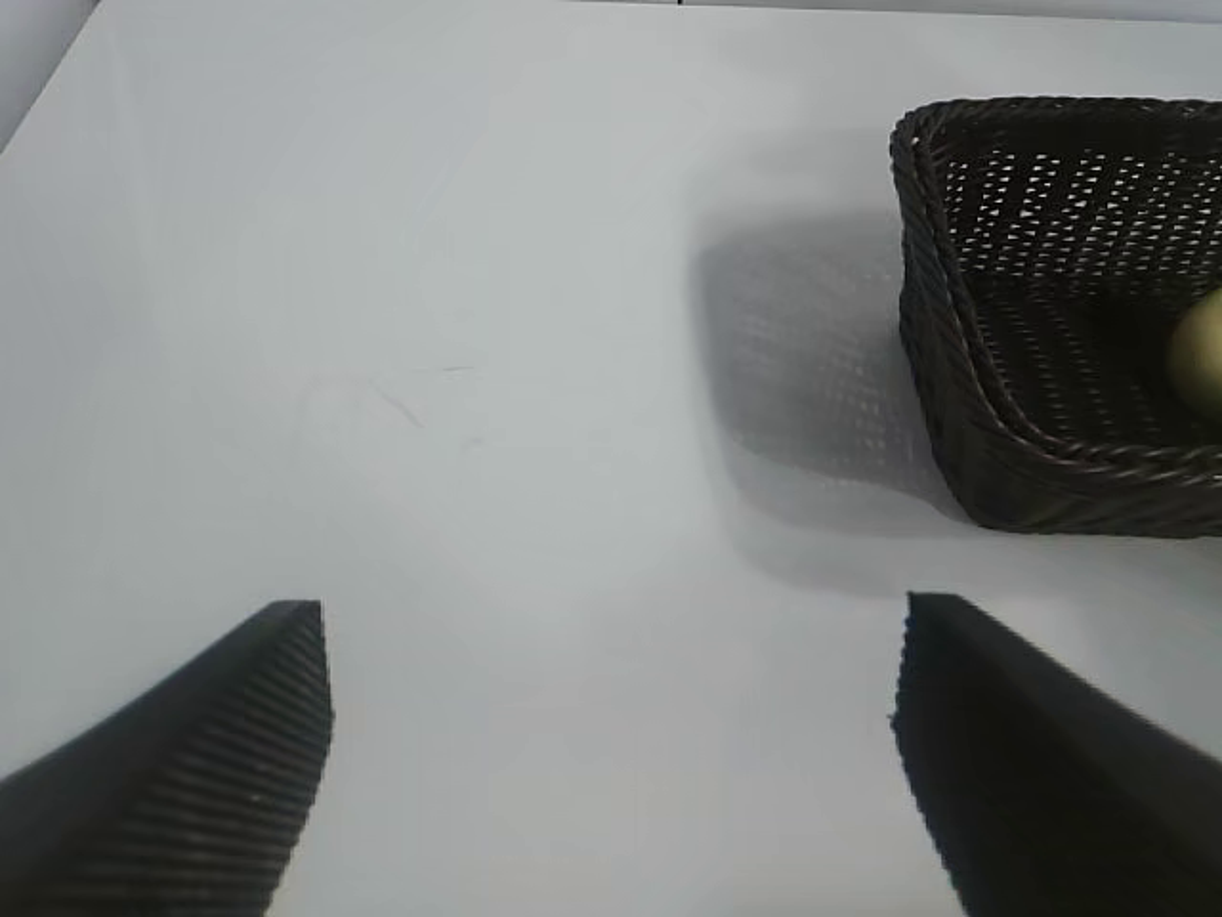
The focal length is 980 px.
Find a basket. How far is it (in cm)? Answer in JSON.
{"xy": [1062, 218], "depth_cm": 46.9}
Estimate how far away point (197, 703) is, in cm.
9.1
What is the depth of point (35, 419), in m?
0.423
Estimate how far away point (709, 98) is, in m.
0.590
